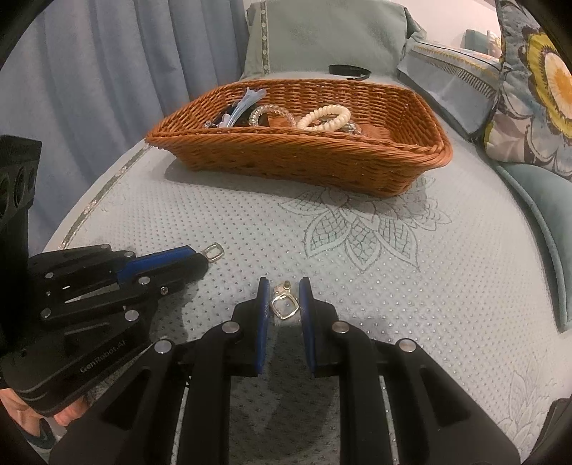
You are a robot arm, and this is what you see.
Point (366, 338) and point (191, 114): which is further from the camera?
Of point (366, 338) and point (191, 114), the more distant from the viewpoint is point (191, 114).

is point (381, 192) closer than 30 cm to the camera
Yes

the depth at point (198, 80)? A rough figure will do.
The range from the camera to point (198, 80) is 65 cm.

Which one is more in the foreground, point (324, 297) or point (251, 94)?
Comparing point (324, 297) and point (251, 94), the smaller distance from the camera belongs to point (324, 297).

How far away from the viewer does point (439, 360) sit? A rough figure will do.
The camera's distance to point (439, 360) comes out to 9 cm.

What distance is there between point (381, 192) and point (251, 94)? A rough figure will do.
The straight-line distance between point (381, 192) and point (251, 94) is 16 cm.

